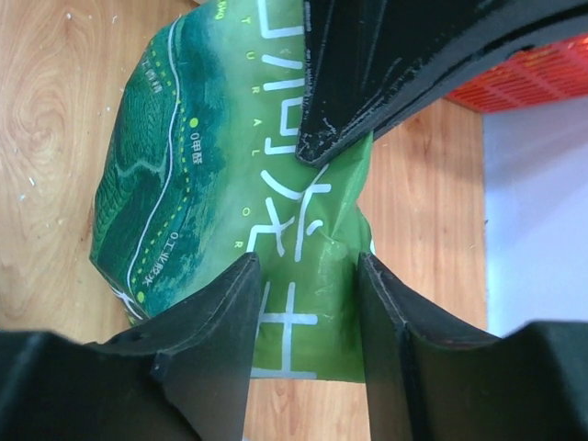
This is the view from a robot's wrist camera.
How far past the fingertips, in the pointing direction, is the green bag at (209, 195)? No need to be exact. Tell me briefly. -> The approach depth from the fingertips to the green bag at (209, 195) is about 4cm.
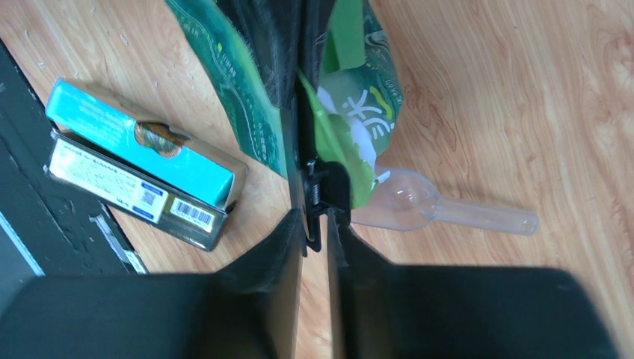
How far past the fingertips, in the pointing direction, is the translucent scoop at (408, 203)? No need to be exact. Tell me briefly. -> The approach depth from the fingertips to the translucent scoop at (408, 203) is about 11cm.
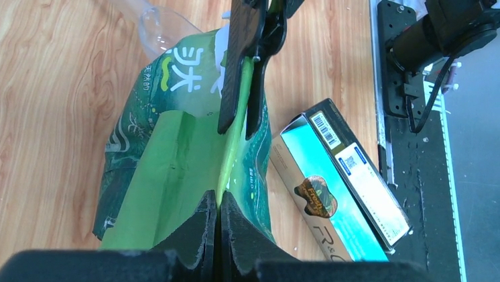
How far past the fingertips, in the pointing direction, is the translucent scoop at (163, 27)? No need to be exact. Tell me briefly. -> The approach depth from the fingertips to the translucent scoop at (163, 27) is about 25cm.
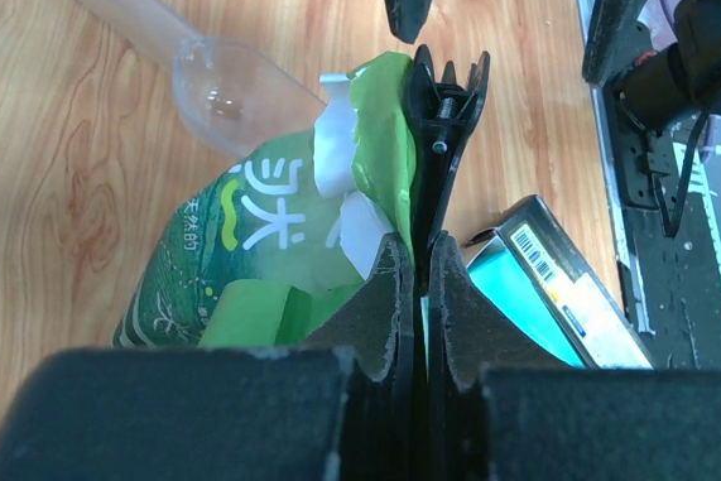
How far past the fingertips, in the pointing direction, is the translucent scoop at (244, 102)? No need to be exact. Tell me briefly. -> The approach depth from the fingertips to the translucent scoop at (244, 102) is about 16cm.
